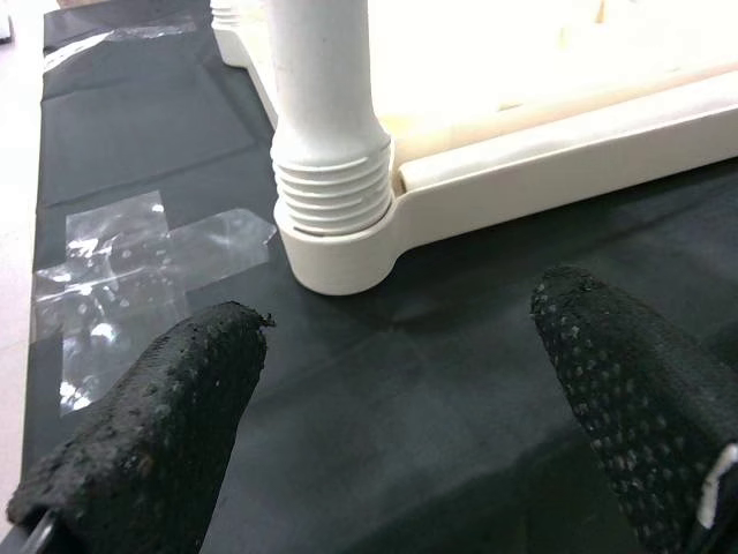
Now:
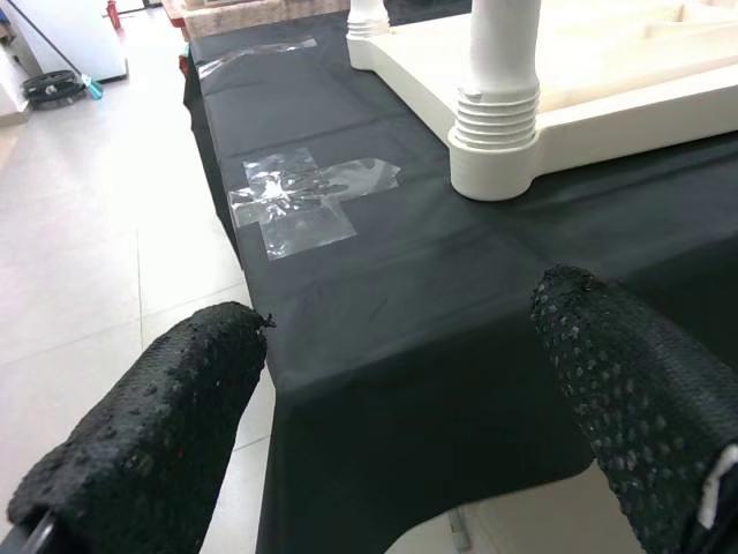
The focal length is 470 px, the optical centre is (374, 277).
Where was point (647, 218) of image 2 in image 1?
hidden
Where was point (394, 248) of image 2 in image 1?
hidden
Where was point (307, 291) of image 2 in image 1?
hidden
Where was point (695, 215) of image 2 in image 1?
hidden
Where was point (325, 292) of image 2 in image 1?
hidden
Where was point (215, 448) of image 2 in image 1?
on the gripper
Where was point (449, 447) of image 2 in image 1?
out of view
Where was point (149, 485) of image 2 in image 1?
on the gripper
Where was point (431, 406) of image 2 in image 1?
out of view
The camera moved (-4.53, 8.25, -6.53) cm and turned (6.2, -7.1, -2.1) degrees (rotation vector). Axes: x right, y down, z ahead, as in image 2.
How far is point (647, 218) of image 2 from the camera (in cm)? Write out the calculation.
In image 1: hidden, so can't triangulate
Depth by eye ≈ 28.2 cm
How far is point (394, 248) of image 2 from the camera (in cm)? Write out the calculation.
In image 1: hidden, so can't triangulate
Depth by eye ≈ 28.5 cm
